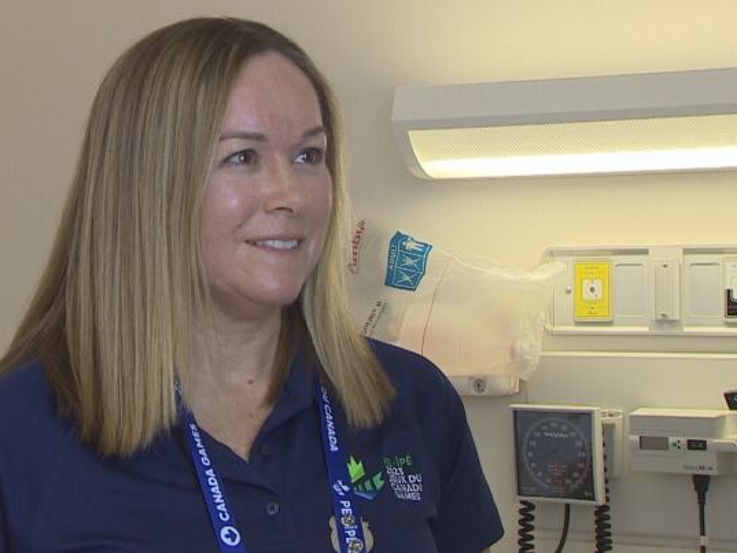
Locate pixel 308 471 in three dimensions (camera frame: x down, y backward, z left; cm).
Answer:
(23, -148, 7)

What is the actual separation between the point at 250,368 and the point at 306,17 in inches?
43.9

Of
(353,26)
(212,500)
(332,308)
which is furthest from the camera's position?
(353,26)

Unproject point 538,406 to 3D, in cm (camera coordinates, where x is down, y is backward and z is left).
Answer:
(23, -227, -30)

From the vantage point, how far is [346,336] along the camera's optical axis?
5.35ft

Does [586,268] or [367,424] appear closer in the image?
[367,424]

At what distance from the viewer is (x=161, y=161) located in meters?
1.41

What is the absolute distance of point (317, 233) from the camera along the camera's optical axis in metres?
1.50

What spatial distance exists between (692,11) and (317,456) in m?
1.17

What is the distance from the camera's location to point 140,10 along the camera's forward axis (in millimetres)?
2569

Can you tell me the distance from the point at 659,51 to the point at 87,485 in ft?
4.45

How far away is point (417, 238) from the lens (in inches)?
93.7

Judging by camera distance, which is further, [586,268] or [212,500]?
[586,268]

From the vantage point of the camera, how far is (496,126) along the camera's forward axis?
2.13 m

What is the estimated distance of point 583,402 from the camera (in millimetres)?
2280

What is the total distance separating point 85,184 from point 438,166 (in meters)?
0.93

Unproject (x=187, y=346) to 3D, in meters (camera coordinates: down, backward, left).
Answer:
(0.08, -1.45, 0.21)

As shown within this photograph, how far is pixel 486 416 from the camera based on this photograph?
2.35 metres

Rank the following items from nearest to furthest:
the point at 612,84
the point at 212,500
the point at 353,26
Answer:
the point at 212,500, the point at 612,84, the point at 353,26

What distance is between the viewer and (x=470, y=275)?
2.30 metres

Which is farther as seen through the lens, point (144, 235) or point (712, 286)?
point (712, 286)

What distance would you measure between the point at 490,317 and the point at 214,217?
94cm

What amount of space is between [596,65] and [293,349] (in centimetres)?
96
